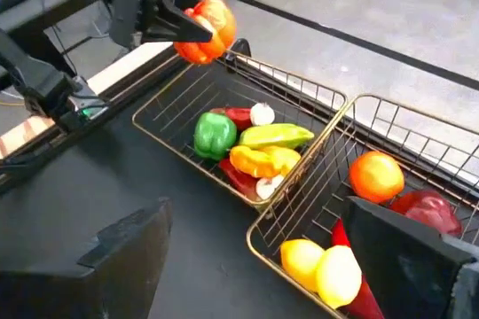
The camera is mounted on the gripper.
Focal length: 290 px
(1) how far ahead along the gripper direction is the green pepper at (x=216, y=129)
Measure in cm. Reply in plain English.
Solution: The axial distance from the jaws to the green pepper at (x=216, y=129) is 39.8 centimetres.
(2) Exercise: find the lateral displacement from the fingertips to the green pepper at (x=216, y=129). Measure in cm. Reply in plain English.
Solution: The TCP must translate sideways to align with the green pepper at (x=216, y=129), by 4.4 centimetres left.
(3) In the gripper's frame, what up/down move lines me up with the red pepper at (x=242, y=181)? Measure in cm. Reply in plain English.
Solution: The up/down move of the end effector in its own frame that lines it up with the red pepper at (x=242, y=181) is 14.4 centimetres down.
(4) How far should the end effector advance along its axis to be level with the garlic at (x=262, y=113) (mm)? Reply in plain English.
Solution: In the pointing direction, the distance still to close between the jaws and the garlic at (x=262, y=113) is 424 millimetres.
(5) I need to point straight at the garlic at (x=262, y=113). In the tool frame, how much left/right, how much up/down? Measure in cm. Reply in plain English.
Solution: To line the gripper up with the garlic at (x=262, y=113) in its own frame, it should move 3.6 centimetres right and 5.0 centimetres down.
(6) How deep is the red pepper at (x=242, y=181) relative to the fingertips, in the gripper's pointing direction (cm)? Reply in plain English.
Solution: To be level with the red pepper at (x=242, y=181), the gripper must still advance 33.6 centimetres.
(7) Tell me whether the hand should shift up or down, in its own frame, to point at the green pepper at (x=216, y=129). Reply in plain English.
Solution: In the tool frame, the vertical direction toward the green pepper at (x=216, y=129) is down.
